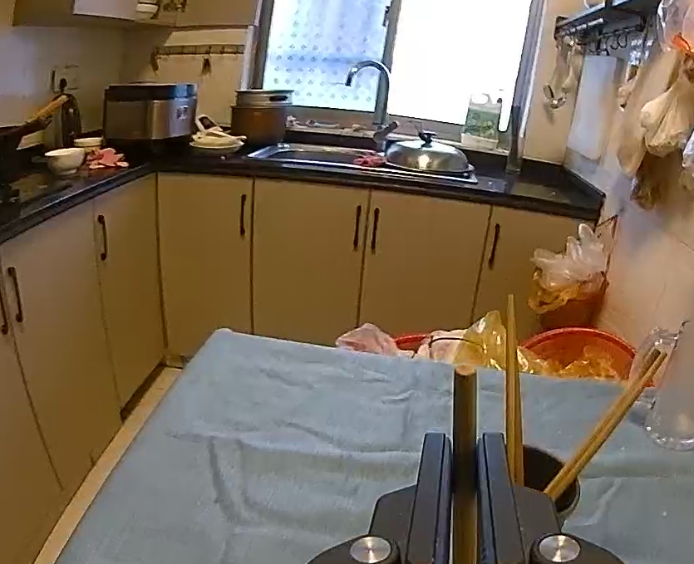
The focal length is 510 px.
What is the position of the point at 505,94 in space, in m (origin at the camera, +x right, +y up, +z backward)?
(0.627, 0.794, -1.957)

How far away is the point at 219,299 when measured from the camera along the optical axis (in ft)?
5.735

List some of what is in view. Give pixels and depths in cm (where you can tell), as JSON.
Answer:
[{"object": "chopstick", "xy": [465, 560]}, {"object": "cup", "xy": [569, 495], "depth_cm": 33.8}]

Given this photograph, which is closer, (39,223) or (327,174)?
(39,223)

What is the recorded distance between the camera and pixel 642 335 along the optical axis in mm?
1050

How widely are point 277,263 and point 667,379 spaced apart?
1.306m

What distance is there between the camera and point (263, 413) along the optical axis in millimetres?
558

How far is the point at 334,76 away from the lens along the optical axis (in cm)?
207.8

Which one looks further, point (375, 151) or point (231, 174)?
point (375, 151)

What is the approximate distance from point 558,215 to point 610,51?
1.980 feet

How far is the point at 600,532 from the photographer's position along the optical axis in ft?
1.323

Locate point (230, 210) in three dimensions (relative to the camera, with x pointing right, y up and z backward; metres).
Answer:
(-0.381, 0.229, -1.618)

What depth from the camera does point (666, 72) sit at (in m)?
0.889

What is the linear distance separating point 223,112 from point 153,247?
0.696 metres

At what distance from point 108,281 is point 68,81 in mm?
911

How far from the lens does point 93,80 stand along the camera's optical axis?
6.046 feet

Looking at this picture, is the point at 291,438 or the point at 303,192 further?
the point at 303,192

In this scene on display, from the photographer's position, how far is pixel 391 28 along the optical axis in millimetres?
1932
